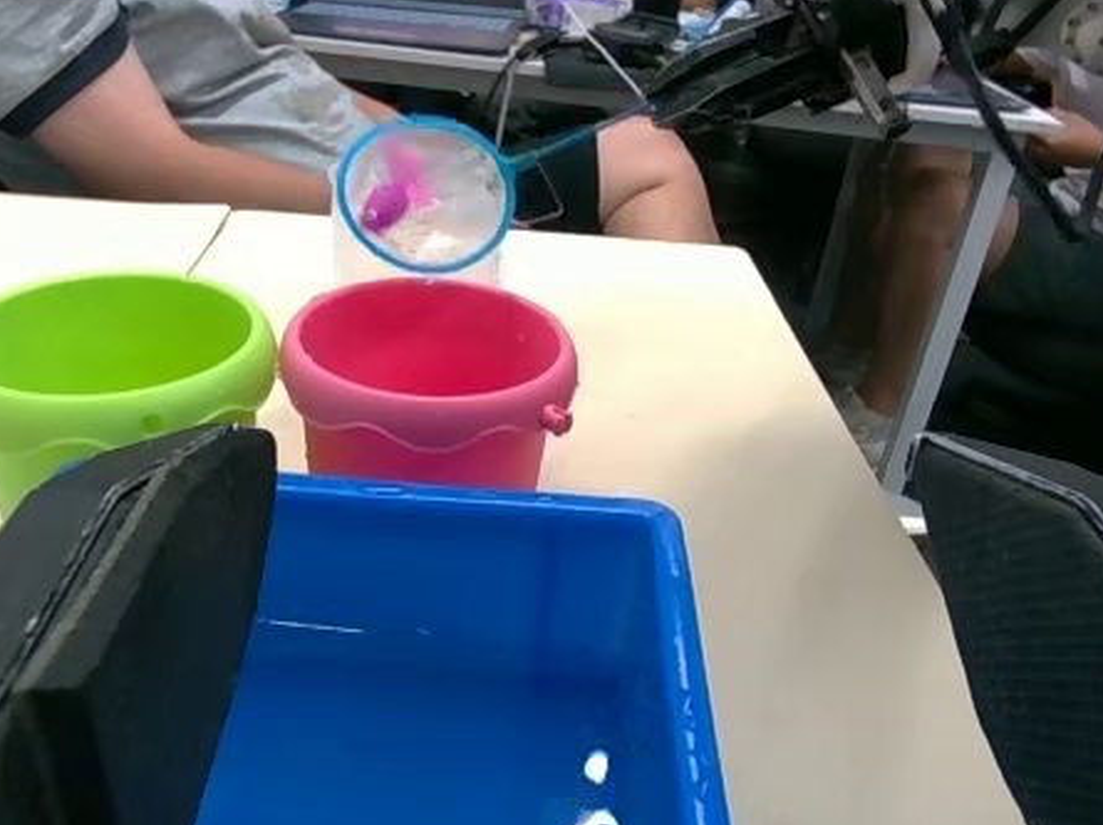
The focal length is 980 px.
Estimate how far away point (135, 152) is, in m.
0.860
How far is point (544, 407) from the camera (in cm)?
34.7
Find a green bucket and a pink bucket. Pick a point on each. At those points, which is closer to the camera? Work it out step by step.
Green bucket: pixel (55, 375), depth: about 38.2 cm
Pink bucket: pixel (472, 375), depth: about 42.3 cm
Comparison: 38.2 < 42.3
Answer: green bucket
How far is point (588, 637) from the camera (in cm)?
31.1
